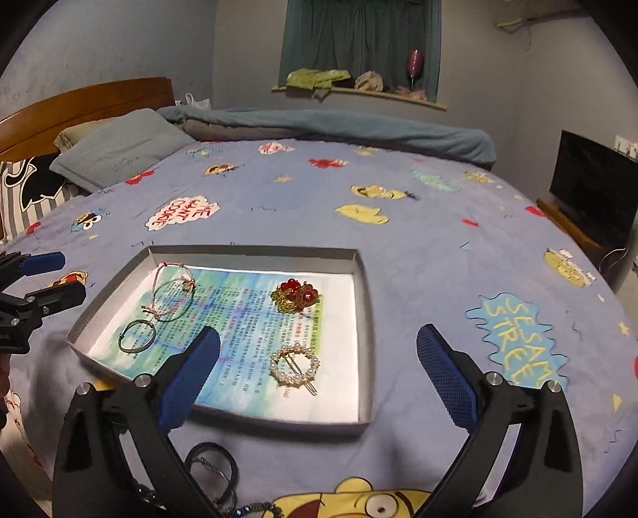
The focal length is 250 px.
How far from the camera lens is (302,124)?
41.00 inches

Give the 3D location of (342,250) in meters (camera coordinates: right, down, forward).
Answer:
(0.030, -0.012, 0.275)

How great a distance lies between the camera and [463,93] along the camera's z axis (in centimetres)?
154.9

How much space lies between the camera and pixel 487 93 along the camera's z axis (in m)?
1.449

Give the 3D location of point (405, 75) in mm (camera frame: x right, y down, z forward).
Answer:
(1000, -2069, 2015)

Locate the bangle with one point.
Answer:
(138, 337)

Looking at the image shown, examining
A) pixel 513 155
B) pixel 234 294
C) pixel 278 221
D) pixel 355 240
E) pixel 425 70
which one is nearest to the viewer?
pixel 234 294

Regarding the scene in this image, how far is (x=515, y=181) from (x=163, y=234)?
2391mm

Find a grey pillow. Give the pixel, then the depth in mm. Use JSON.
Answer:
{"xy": [120, 148], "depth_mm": 688}

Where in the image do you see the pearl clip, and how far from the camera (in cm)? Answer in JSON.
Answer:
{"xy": [295, 365], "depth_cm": 18.9}

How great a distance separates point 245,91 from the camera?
189.7 cm

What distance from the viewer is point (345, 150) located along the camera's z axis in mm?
932

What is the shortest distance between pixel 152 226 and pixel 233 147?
678 mm

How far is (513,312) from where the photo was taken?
0.224 m

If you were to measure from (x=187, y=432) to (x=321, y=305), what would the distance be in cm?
17.6

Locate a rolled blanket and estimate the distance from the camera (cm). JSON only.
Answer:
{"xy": [339, 128], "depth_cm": 103.6}

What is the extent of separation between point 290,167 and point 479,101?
85.77 inches

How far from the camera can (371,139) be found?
1014 millimetres

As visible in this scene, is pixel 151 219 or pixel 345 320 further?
pixel 151 219

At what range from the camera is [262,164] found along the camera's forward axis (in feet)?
2.357

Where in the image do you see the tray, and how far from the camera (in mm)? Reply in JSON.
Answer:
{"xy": [365, 319], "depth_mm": 201}

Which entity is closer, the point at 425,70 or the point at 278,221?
the point at 278,221
